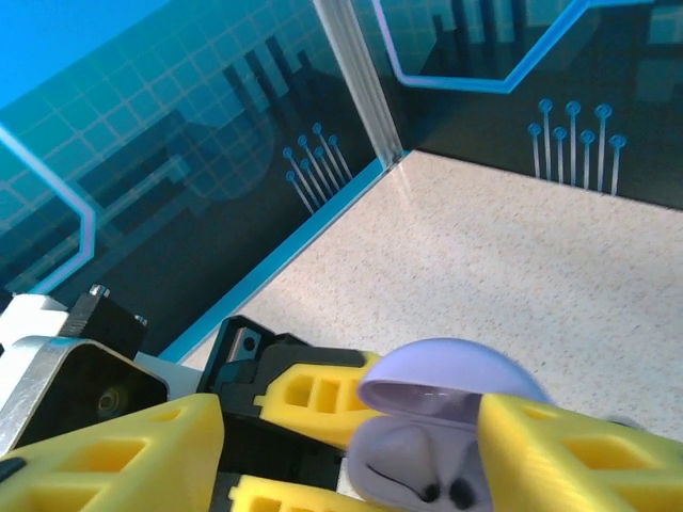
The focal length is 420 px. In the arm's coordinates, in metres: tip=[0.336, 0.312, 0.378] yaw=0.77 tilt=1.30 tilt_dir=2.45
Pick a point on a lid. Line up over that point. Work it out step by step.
Lid: at (438, 379)
Going straight down, the gripper lands at: (372, 442)
Offset right in the picture ≈ 0.020 m
Offset up in the picture ≈ 0.007 m
Picture right, in the arm's axes = (cos(yaw), sin(yaw)) = (cos(0.77), sin(0.77)) = (0.718, 0.696)
Picture up, in the arm's axes = (-sin(yaw), cos(yaw)) = (-0.696, 0.718)
Move = offset right × picture right + offset up × picture up = 0.020 × (0.718, 0.696) + 0.007 × (-0.696, 0.718) = (0.009, 0.019) m
Goal = tip + move = (0.336, 0.312) + (0.009, 0.019) = (0.345, 0.331) m
Length of the move = √(0.009² + 0.019²) = 0.021 m
Lined up before the move (within 0.02 m)? 0.021 ≥ 0.02, so no
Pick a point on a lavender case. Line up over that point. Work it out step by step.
Lavender case: at (413, 456)
Going straight down, the gripper lands at: (372, 442)
Offset right in the picture ≈ 0.009 m
Offset up in the picture ≈ -0.003 m
Picture right, in the arm's axes = (cos(yaw), sin(yaw)) = (cos(0.77), sin(0.77)) = (0.718, 0.696)
Picture up, in the arm's axes = (-sin(yaw), cos(yaw)) = (-0.696, 0.718)
Move = offset right × picture right + offset up × picture up = 0.009 × (0.718, 0.696) + (-0.003) × (-0.696, 0.718) = (0.009, 0.004) m
Goal = tip + move = (0.336, 0.312) + (0.009, 0.004) = (0.345, 0.316) m
Length of the move = √(0.009² + 0.004²) = 0.010 m
Lined up before the move (within 0.02 m)? 0.010 < 0.02, so yes
